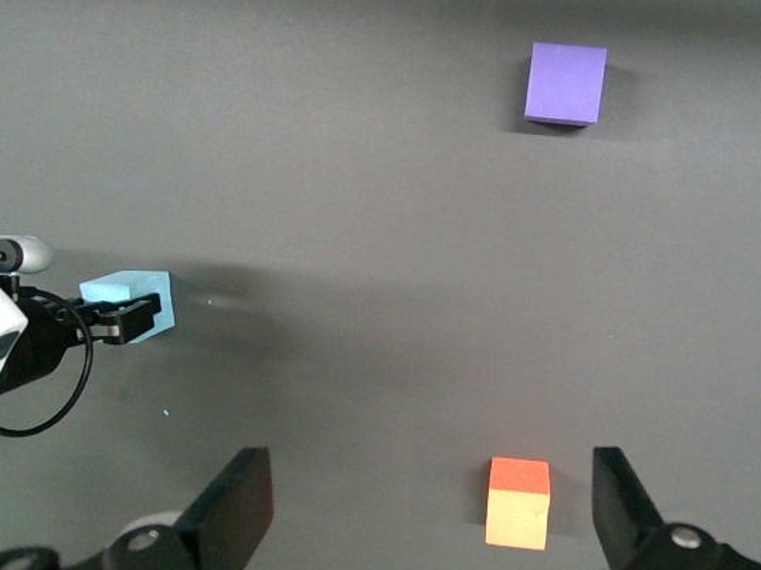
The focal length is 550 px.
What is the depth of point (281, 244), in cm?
57.4
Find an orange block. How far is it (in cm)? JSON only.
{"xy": [519, 501], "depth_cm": 54.2}
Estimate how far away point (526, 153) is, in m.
0.525
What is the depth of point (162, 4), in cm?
54.0
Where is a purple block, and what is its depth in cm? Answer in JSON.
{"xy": [566, 82], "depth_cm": 46.1}
